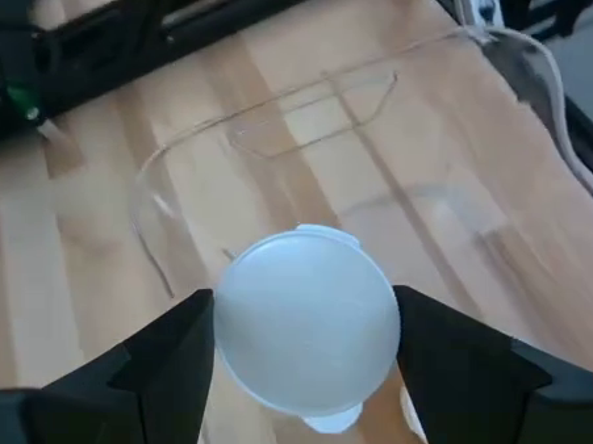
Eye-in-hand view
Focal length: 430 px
Check whether the width of the small cap at 305,305 is under 10 cm.
Answer: Yes.
